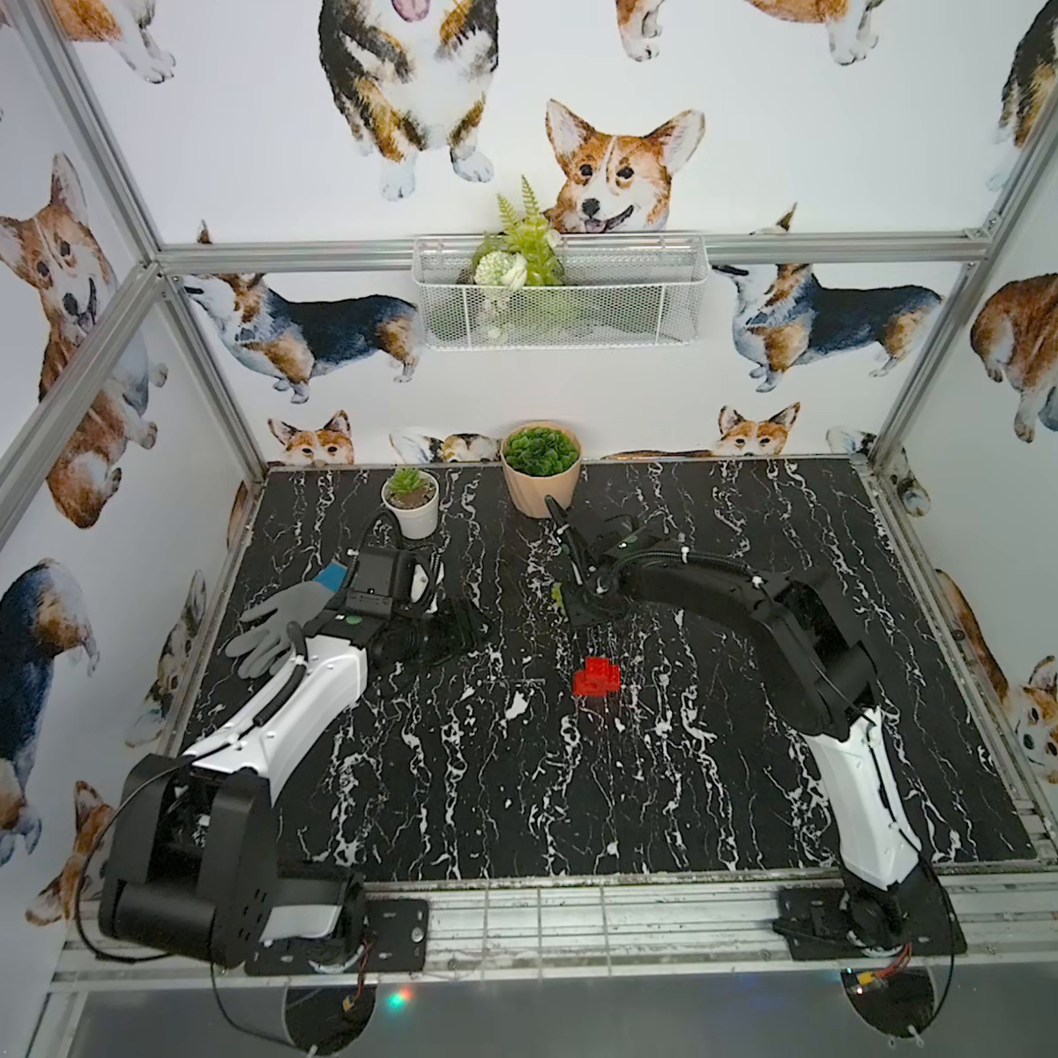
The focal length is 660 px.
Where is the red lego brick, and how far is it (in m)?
(599, 677), 0.912 m
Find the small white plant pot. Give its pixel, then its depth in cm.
(413, 494), 109.3 cm
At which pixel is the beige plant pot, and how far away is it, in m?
(540, 459), 1.092 m
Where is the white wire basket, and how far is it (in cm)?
(476, 291), 86.0 cm
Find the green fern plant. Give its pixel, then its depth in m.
(525, 251), 0.844 m
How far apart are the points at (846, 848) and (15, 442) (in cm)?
95.5
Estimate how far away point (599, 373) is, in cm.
115.3
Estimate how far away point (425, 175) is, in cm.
88.5
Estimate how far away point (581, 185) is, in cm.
90.3
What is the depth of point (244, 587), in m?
1.075
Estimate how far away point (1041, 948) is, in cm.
74.8
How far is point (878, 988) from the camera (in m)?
0.759
